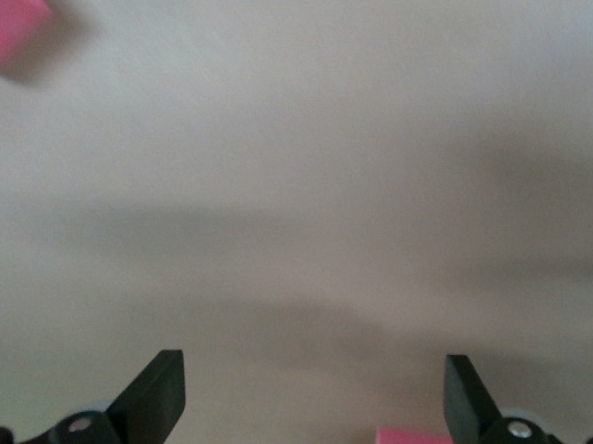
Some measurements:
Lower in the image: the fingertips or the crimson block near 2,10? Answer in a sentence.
The fingertips are lower in the image.
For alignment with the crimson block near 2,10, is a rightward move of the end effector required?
no
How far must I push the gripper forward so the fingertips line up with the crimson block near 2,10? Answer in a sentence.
Only counting the approach direction, the crimson block near 2,10 is forward of the fingertip plane by 10.9 cm.
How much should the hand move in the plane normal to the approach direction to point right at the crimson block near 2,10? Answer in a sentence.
The alignment correction needed for the crimson block near 2,10 in the gripper's frame is 19.0 cm to the left and 17.0 cm up.
